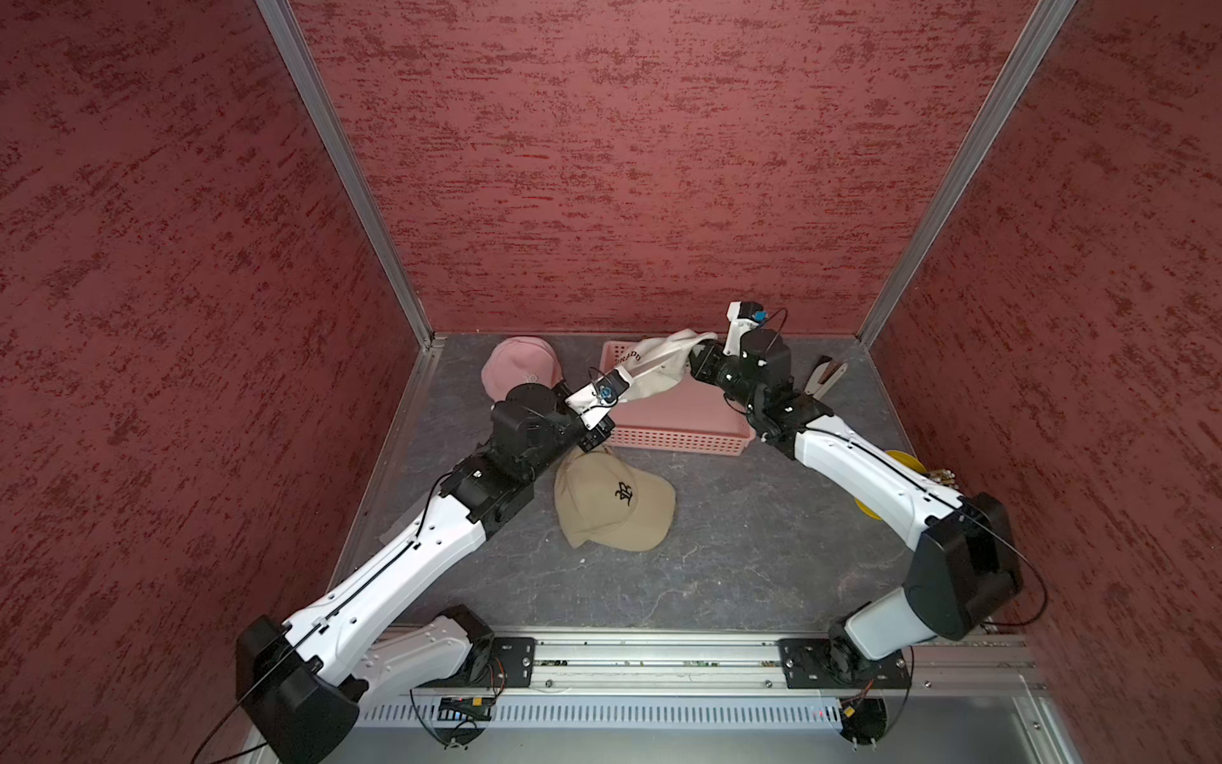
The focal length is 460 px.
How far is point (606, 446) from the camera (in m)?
0.994
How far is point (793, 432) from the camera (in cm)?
58.9
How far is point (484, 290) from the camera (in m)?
1.162
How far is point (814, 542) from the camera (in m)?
0.894
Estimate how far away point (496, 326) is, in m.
1.267
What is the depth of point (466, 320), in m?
1.239
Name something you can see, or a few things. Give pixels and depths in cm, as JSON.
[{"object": "beige baseball cap", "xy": [604, 499], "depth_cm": 87.2}]
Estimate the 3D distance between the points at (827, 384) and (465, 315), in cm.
93.0
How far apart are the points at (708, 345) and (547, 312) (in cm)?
61.3
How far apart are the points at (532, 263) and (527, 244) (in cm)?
5.5
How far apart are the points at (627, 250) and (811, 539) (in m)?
0.726
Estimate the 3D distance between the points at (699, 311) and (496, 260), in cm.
52.5
